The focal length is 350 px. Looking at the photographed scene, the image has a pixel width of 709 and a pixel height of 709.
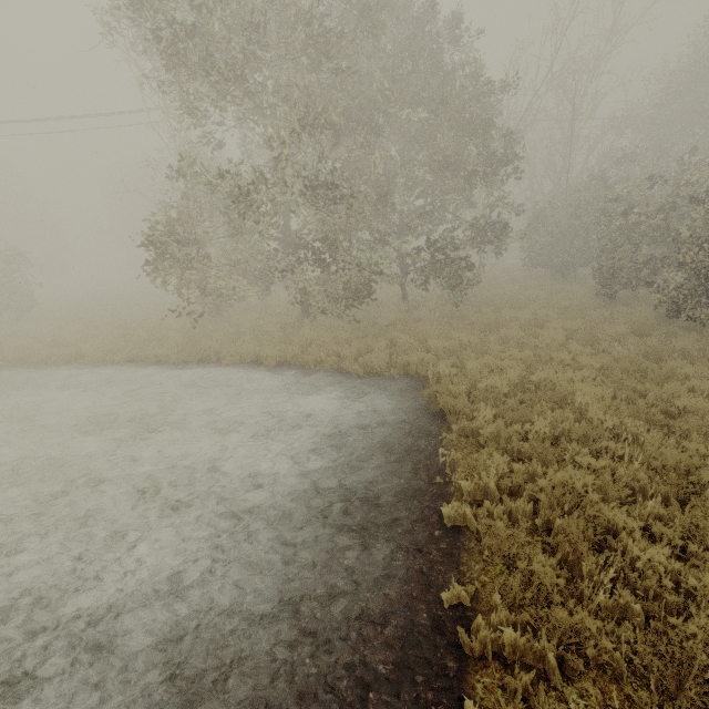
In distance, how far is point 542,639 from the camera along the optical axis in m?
3.16

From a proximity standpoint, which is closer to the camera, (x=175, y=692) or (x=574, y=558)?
(x=175, y=692)

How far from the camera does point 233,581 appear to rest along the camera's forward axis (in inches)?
174

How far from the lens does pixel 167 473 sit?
6.83 metres

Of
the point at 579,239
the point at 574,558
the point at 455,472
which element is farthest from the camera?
the point at 579,239

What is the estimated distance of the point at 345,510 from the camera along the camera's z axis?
5391 millimetres

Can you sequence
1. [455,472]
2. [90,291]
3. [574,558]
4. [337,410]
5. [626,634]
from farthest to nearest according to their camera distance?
[90,291]
[337,410]
[455,472]
[574,558]
[626,634]

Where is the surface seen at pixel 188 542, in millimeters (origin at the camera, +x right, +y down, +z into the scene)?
(-2389, 2708, 5113)

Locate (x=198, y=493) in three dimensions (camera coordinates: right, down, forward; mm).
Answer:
(-2701, 2413, 6152)

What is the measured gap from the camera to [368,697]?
124 inches

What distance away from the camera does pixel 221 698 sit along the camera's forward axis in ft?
10.7

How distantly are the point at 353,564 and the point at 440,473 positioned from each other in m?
2.18

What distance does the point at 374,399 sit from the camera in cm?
899

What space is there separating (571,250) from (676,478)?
22578 mm

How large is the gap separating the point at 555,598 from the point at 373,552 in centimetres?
207

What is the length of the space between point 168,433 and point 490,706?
7.82 meters

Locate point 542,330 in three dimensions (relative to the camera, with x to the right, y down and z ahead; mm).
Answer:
(6112, -775, 11539)

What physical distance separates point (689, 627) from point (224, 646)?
4289mm

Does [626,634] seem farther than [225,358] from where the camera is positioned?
No

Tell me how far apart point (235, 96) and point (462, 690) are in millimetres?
12346

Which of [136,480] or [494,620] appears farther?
[136,480]

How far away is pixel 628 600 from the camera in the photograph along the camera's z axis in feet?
11.6

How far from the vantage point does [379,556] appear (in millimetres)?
4543
